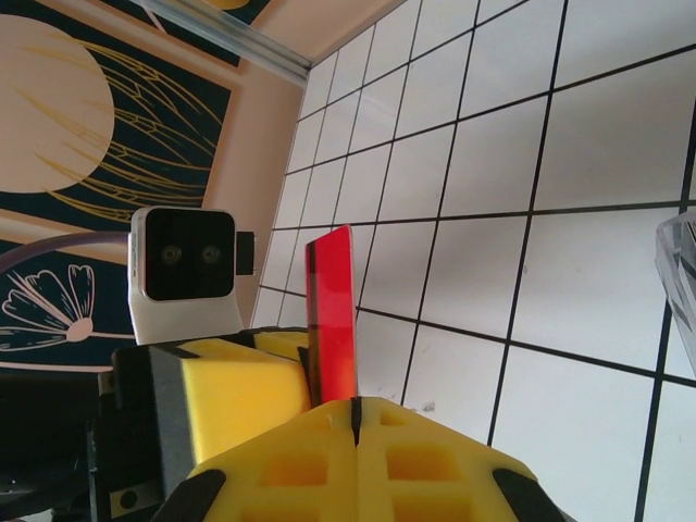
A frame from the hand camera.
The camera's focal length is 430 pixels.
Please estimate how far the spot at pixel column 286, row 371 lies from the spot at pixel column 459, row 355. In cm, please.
25.9 cm
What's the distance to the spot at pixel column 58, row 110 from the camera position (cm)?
64.6 cm
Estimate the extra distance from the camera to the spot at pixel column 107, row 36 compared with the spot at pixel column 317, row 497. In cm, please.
61.6 cm
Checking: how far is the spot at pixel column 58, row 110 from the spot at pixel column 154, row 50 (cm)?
18.3 cm
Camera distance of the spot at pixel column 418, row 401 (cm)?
38.2 cm
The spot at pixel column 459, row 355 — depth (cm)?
35.5 cm
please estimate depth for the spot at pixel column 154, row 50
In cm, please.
71.2 cm
